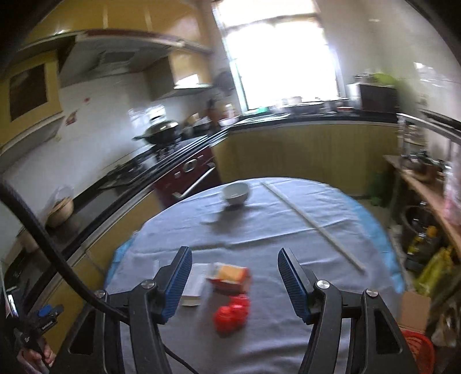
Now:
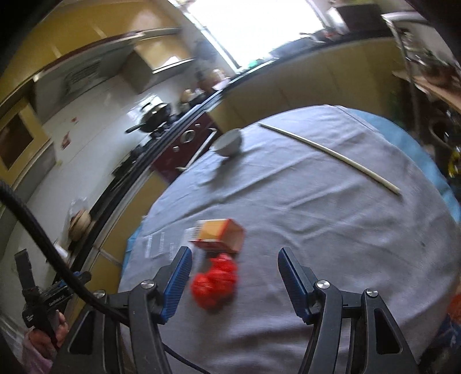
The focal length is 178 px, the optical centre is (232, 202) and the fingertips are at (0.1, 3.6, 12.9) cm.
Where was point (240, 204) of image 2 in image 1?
[246, 254]
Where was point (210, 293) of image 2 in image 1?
[231, 321]
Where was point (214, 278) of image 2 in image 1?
[235, 311]
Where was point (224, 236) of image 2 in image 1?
[242, 281]
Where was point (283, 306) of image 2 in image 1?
[284, 332]
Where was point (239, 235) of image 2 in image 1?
[248, 280]
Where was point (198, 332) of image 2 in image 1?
[211, 349]
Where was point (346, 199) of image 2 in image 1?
[328, 269]
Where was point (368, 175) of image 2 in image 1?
[345, 254]
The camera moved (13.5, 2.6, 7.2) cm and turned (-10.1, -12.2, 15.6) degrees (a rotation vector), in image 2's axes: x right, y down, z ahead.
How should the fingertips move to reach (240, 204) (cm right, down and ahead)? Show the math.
In image 1: (246, 254)
Lens distortion: small
With the camera's turn undone = (246, 254) rotated by (10.1, 12.2, -15.6) degrees = (294, 212)
Shift in x = 294 - 240 = 54 px
Pixels from centre = 294 - 232 = 62 px
Depth = (focal length * move right - pixels from centre * move ahead) / shift = (178 * 13.5 - 62 * 7.2) / 54 = (2403 - 446.4) / 54 = 1956.6 / 54 = 36.2 cm
Right of the camera = (x - centre x) * depth / focal length = (240 - 232) * 36.2 / 178 = 1.6 cm
Down from the camera = (y - centre y) * depth / focal length = (204 - 202) * 36.2 / 178 = 0.4 cm
From the fingertips = (right, down, depth) - fingertips = (1.6, 0.4, 36.2) - (0.1, 3.6, 12.9) = (1.5, -3.2, 23.3) cm
Between the fingers? no
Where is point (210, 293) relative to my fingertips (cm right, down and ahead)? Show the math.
In image 1: (231, 321)
Lens distortion: too large to triangulate
Depth ≈ 21.3 cm
Right of the camera ≈ -3.0 cm
Down from the camera ≈ 12.0 cm
From the fingertips = (right, down, depth) - fingertips = (-3.0, 12.0, 21.3) - (0.1, 3.6, 12.9) = (-3.1, 8.4, 8.4) cm
Between the fingers? no
